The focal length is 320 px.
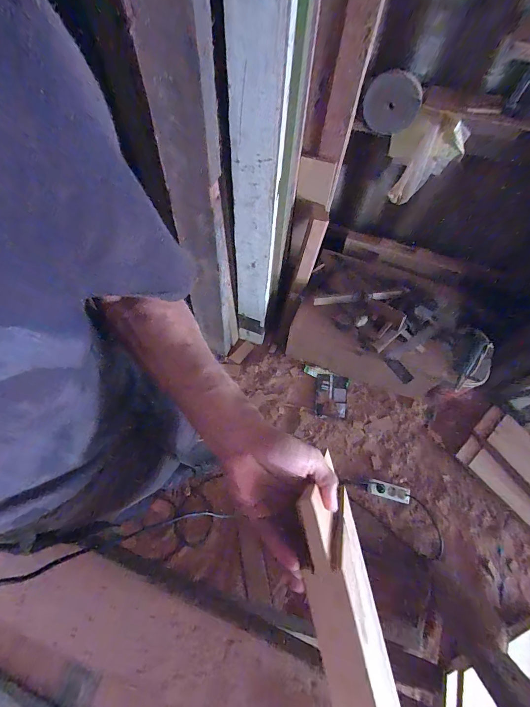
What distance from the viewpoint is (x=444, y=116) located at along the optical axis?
79.7cm

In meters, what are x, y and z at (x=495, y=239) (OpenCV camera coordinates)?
(0.793, -0.393, 1.092)

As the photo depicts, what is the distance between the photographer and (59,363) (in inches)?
8.14

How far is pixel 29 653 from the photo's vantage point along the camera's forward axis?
2.854 feet

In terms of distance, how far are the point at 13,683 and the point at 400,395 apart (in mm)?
1526

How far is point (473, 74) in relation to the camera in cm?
69.9

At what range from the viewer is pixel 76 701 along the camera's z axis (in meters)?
0.84

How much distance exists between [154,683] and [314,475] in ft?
1.52

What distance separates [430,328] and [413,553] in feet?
2.69

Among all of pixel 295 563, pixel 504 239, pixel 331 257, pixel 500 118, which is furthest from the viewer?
pixel 331 257

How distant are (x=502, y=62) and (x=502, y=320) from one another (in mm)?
792

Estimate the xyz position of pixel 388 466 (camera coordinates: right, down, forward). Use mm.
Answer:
(498, 456, 1270)

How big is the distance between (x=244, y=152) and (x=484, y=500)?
1429 millimetres

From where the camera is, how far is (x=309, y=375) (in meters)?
1.40

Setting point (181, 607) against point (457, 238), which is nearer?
point (181, 607)

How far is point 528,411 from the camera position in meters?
1.30

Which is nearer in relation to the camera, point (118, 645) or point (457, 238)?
point (118, 645)

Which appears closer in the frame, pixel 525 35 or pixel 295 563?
pixel 295 563

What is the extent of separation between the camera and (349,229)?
1.28 meters

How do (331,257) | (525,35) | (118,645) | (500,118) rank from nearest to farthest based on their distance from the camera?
(118,645) → (525,35) → (500,118) → (331,257)

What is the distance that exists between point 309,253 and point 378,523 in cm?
104.9

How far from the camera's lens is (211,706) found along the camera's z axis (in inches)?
17.86

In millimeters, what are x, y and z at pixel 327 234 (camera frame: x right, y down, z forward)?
(258, -496, 1318)
